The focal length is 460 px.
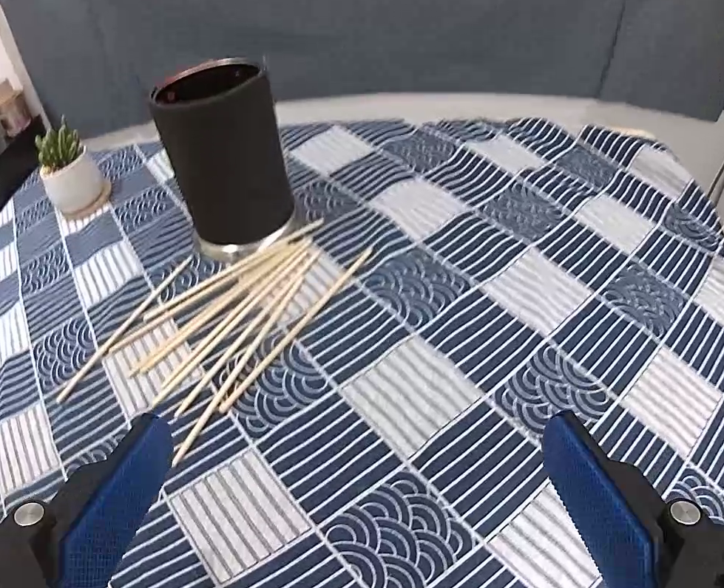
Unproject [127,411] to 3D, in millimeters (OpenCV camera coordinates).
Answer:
(-187, 95, 322)

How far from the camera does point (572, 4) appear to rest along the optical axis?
0.478 metres

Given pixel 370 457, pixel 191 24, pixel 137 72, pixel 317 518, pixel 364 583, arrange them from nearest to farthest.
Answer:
pixel 364 583
pixel 317 518
pixel 370 457
pixel 191 24
pixel 137 72

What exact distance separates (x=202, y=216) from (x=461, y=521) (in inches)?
13.18

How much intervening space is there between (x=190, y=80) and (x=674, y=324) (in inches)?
19.48

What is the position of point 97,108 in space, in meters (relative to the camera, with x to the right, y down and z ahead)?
(-0.447, -0.316, 0.632)

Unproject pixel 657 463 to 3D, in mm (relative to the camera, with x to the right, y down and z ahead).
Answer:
(213, 122, 261)

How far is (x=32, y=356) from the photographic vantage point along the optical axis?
1.195ft

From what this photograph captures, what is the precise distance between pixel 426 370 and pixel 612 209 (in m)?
0.286

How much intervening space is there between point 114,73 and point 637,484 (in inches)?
30.85

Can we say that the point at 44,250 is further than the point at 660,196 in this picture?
Yes

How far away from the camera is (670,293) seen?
0.357 metres

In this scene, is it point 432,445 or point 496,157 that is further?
point 496,157

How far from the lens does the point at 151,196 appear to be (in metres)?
0.516

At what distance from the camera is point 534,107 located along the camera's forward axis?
0.609 metres

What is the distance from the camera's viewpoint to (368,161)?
0.515 meters

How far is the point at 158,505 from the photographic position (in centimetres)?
27.2

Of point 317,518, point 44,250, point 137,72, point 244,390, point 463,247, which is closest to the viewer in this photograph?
point 317,518

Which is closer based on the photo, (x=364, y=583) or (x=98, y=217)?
(x=364, y=583)

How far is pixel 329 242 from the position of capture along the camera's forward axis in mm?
432

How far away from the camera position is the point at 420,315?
1.203ft

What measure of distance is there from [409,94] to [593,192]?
306 mm

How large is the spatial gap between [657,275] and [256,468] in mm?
392
